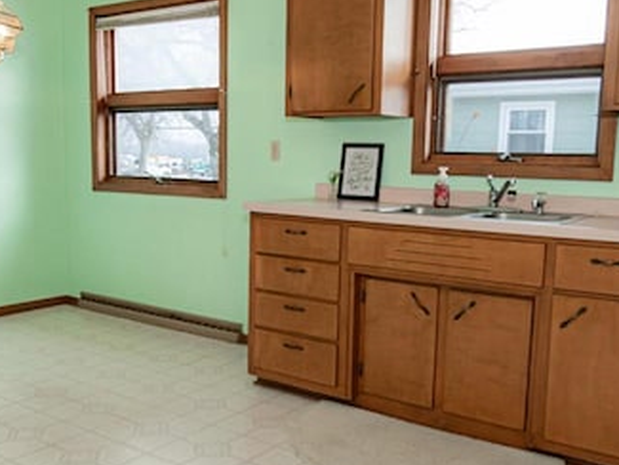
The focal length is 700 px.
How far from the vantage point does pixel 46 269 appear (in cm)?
524

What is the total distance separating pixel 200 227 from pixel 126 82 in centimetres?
128

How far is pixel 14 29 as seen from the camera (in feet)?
9.90

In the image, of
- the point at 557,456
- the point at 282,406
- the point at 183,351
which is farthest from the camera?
the point at 183,351

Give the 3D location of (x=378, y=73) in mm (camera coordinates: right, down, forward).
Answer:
(319, -748, 3337)

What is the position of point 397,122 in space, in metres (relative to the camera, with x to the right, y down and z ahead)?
(0.45, -0.57, 3.66)

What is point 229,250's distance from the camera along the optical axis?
444 centimetres

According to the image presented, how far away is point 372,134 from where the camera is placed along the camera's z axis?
376 centimetres

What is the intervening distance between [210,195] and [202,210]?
0.12m

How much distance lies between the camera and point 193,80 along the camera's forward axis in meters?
4.60

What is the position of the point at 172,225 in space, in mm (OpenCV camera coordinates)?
(-942, -43, 4731)

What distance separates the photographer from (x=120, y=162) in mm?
5124

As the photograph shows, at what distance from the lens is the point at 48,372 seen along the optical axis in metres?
3.72

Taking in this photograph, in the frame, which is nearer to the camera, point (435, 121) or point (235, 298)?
point (435, 121)

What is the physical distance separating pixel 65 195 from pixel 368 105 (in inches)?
116

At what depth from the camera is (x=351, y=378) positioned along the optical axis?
129 inches

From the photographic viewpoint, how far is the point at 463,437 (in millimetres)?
2962

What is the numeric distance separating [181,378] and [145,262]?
1.43m

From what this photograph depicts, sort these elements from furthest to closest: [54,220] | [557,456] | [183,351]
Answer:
[54,220]
[183,351]
[557,456]

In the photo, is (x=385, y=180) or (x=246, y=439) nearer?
(x=246, y=439)

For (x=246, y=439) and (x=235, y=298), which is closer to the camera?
(x=246, y=439)

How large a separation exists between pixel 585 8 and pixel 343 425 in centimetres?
214

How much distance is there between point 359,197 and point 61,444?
1.93 metres
